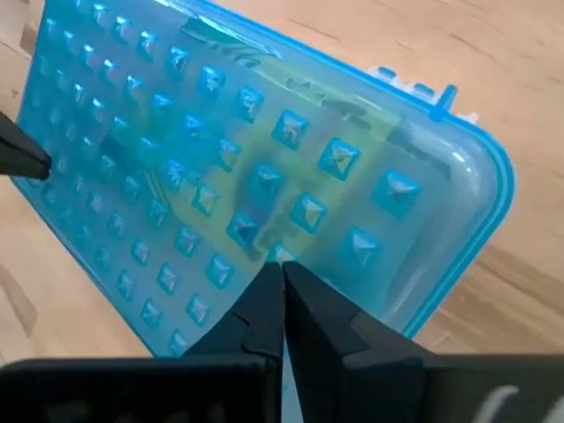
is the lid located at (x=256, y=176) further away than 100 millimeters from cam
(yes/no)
Yes
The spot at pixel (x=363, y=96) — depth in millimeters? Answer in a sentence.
By my estimate, the spot at pixel (x=363, y=96) is 116 millimeters from the camera.
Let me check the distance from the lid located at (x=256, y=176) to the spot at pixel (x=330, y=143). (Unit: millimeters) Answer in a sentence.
The real-world distance between the lid located at (x=256, y=176) and the spot at pixel (x=330, y=143) is approximately 27 millimeters.
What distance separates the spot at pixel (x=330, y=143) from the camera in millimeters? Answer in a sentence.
The depth at the spot at pixel (x=330, y=143) is 118 millimeters.
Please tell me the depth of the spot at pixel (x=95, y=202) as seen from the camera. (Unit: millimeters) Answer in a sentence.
The spot at pixel (x=95, y=202) is at a depth of 168 millimeters.
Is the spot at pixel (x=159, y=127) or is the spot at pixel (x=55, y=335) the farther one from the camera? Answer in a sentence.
Between the spot at pixel (x=159, y=127) and the spot at pixel (x=55, y=335), the one lying at greater depth is the spot at pixel (x=55, y=335).
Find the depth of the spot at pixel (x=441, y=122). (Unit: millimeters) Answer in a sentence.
The range from the camera to the spot at pixel (x=441, y=122) is 110 millimeters.
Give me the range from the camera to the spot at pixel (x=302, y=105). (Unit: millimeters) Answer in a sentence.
The camera is separated from the spot at pixel (x=302, y=105) by 122 millimeters.
